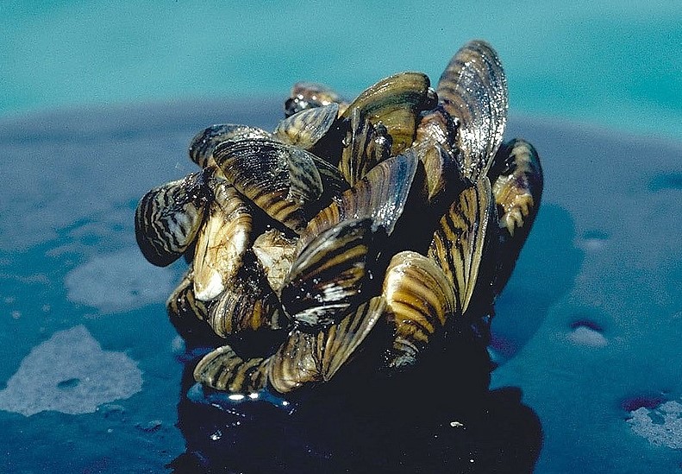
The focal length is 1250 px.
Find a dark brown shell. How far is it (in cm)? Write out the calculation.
Location: (476, 104)
Opposite edges: (472, 41), (478, 176)
Size in pixels = √((478 - 472)² + (176 - 41)²) = 135 px
Actual size ≈ 2.3 cm
Distance = focal length · actual size / size in pixels = 1250 · 2.3 / 135 = 21.3 cm
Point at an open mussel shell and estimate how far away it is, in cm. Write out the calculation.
Location: (515, 201)
Opposite edges: (499, 291), (520, 139)
Size in pixels = √((520 - 499)² + (291 - 139)²) = 153 px
Actual size ≈ 2.4 cm
Distance = focal length · actual size / size in pixels = 1250 · 2.4 / 153 = 19.6 cm
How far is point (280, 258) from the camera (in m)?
0.185
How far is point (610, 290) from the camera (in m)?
0.224
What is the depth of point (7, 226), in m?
0.251
